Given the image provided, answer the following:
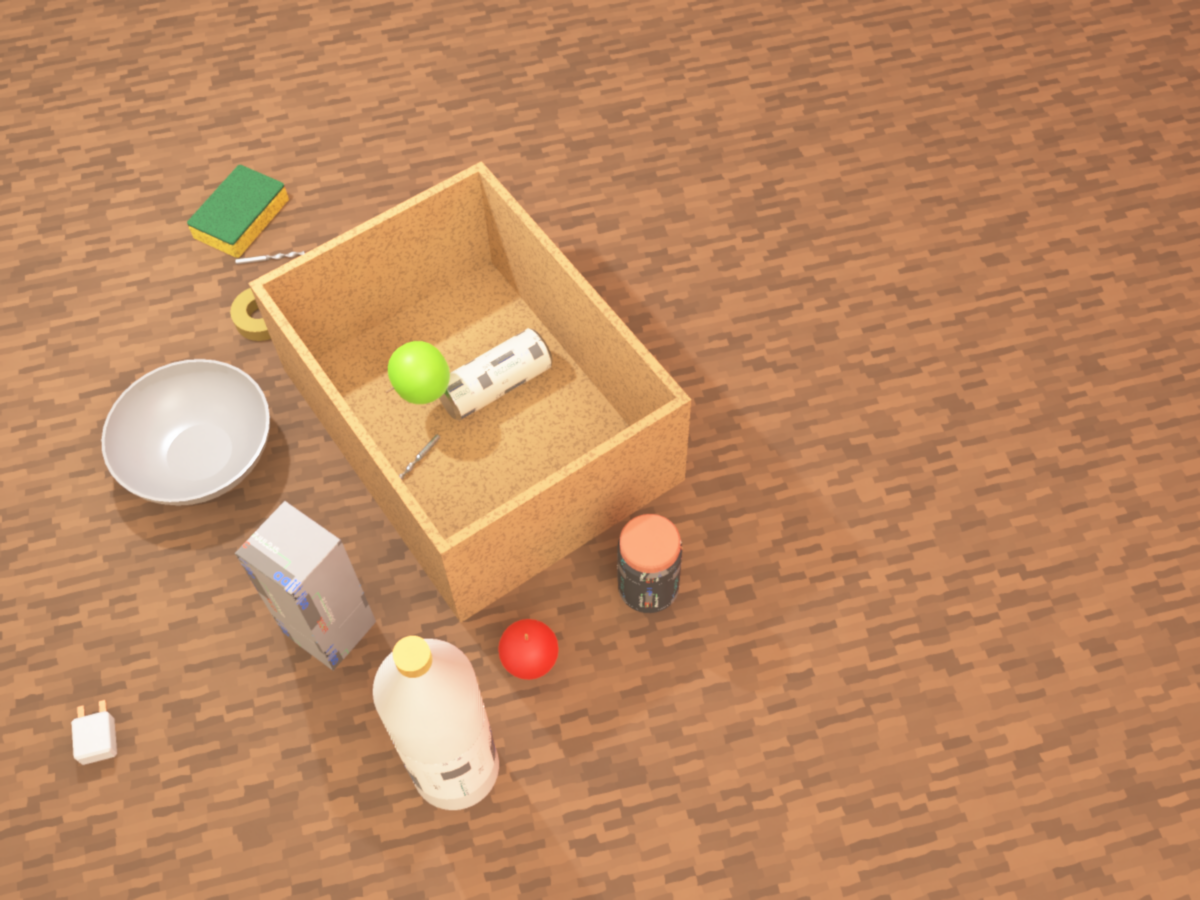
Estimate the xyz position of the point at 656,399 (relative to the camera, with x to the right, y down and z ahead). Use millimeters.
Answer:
(60, -54, 1373)

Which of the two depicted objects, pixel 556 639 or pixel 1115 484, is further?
pixel 1115 484

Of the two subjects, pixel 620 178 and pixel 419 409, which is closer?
pixel 419 409

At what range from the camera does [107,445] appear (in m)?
1.44

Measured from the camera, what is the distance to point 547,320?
1552 mm

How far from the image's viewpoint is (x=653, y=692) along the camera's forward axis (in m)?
1.34

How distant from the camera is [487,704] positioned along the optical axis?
1.34 metres

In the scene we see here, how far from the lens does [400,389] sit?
1.42 m

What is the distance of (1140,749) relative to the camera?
1300 millimetres

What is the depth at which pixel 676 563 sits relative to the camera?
4.287ft

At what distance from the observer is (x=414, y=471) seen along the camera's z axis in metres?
1.47

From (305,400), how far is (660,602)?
49.6cm

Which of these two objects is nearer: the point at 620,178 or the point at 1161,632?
the point at 1161,632

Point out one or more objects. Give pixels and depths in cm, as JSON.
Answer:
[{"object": "bottle", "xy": [437, 721], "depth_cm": 107.5}]

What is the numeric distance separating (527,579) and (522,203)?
53.5cm

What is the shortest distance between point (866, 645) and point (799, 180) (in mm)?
647

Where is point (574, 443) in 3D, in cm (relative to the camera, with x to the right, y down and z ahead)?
(-2.9, -0.7, 148.8)

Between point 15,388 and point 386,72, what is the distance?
0.66 metres
